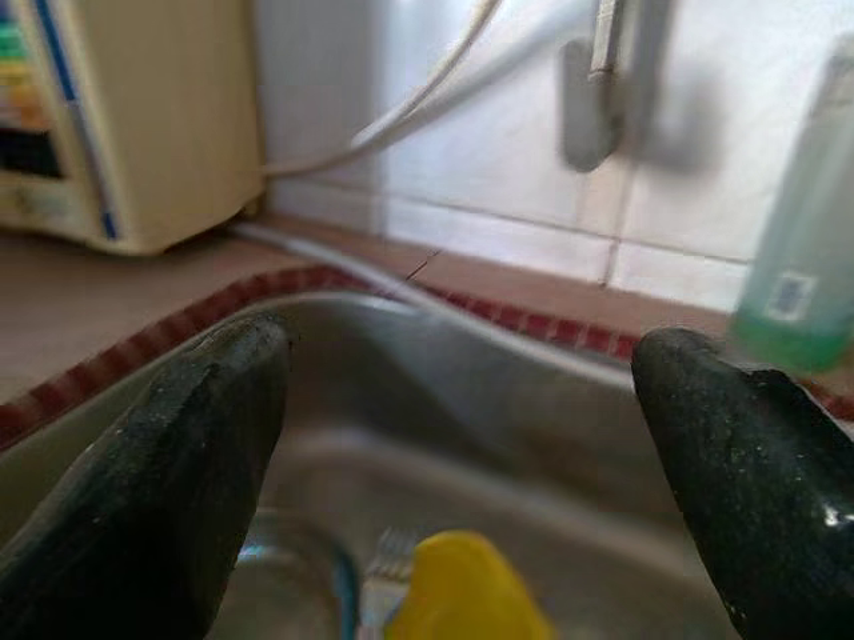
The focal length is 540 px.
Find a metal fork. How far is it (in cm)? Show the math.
Position in the image: (383, 590)
Endpoints: (365, 581), (408, 592)
Span in pixels = sqrt((408 - 365)^2 + (592 - 581)^2) = 44 px
True span ≈ 2.6 cm
Depth = focal length * true span / span in pixels = 540 * 2.6 / 44 = 31.9 cm
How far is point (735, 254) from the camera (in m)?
0.36
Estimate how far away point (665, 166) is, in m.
0.35
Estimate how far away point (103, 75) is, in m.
0.32
